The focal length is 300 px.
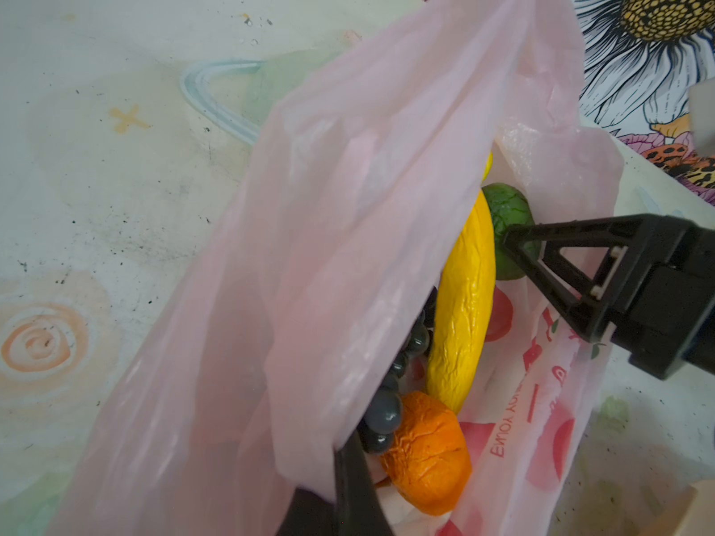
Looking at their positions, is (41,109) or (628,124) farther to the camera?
(628,124)

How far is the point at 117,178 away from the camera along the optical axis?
17.2 cm

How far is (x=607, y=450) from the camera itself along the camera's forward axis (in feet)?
0.905

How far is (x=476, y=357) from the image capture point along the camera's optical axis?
186 mm

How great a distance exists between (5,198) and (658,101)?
0.697 meters

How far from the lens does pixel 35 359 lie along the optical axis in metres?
0.134

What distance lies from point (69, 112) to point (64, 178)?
44 mm

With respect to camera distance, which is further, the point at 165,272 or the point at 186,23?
the point at 186,23

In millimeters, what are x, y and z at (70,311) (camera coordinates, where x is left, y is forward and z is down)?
(148, 145, 21)

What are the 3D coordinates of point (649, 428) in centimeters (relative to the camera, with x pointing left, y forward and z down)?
(-27.0, 30.7, 13.9)

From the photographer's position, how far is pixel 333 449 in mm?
76

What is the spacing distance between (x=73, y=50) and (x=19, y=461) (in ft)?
0.744

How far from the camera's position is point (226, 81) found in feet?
0.736

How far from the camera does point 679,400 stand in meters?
0.340

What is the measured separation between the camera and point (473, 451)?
0.179 meters

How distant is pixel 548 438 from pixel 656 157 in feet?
1.902

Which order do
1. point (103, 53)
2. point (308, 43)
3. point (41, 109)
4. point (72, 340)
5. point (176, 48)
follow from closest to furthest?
point (72, 340)
point (41, 109)
point (103, 53)
point (176, 48)
point (308, 43)

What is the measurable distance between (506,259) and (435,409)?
113 millimetres

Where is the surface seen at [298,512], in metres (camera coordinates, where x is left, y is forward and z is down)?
(0.012, 0.062, 0.047)

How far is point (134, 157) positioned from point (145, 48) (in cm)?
8.8

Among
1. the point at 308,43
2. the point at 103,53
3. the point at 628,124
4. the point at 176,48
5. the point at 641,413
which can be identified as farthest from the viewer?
the point at 628,124

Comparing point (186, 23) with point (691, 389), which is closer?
point (186, 23)

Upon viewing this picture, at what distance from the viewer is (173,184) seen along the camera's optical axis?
0.606 ft
